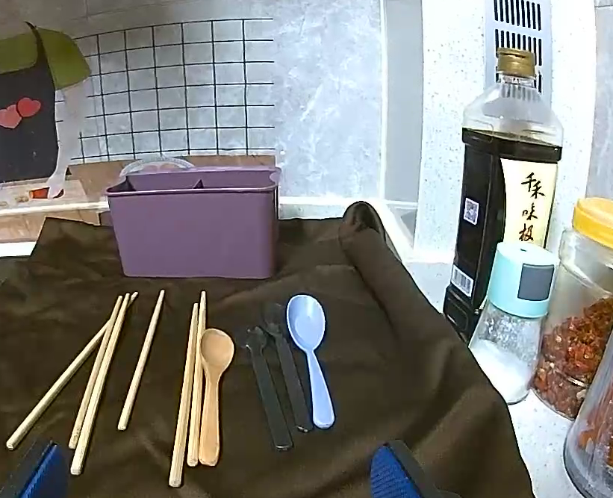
### Quick one: depth of the blue spoon at x=310, y=352?
Its depth is about 15 inches.

### Quick one: depth of the wooden spoon at x=215, y=390?
Its depth is about 12 inches.

### Quick one: depth of the purple bin at x=196, y=229?
Its depth is about 19 inches.

### Quick one: depth of point x=246, y=39?
Its depth is about 22 inches.

